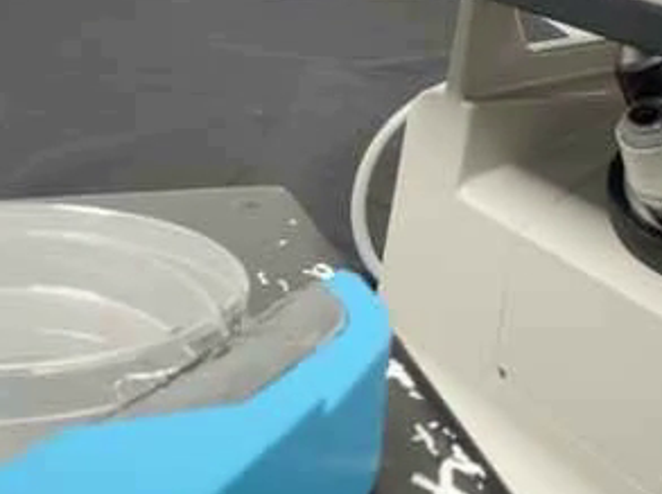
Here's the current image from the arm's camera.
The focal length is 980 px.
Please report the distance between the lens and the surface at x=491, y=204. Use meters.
Estimated at 0.334 m.
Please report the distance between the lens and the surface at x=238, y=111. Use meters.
Estimated at 0.632 m.
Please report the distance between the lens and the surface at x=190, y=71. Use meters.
Estimated at 0.698 m.
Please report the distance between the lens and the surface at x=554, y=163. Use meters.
Estimated at 0.345 m.
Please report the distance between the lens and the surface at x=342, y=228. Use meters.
Estimated at 0.497 m.
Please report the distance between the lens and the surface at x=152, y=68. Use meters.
Estimated at 0.697 m.
